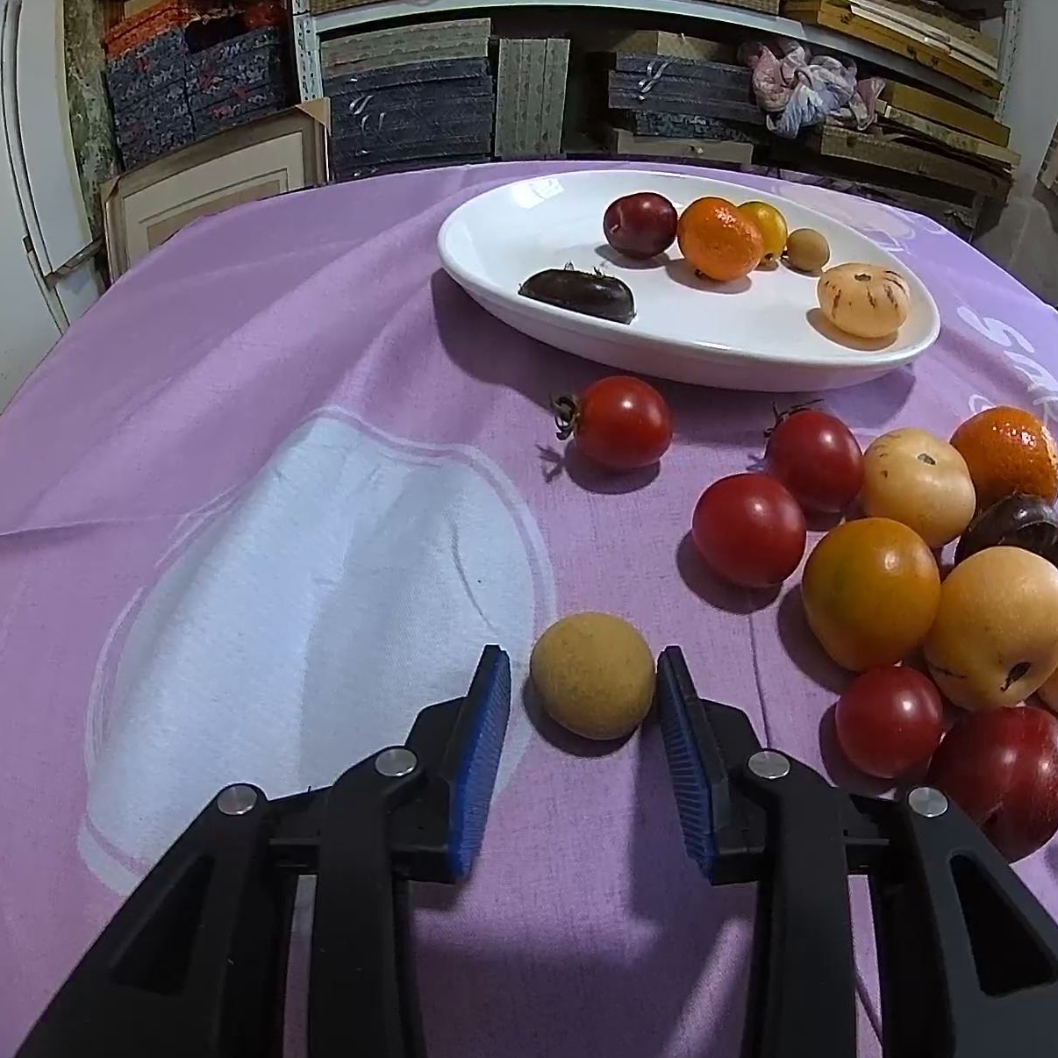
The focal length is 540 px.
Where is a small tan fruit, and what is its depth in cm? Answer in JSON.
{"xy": [593, 675], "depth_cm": 11.0}
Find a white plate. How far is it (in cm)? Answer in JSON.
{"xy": [495, 231], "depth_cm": 26.3}
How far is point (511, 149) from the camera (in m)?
1.061
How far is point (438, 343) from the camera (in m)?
0.220
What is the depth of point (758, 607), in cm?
14.6
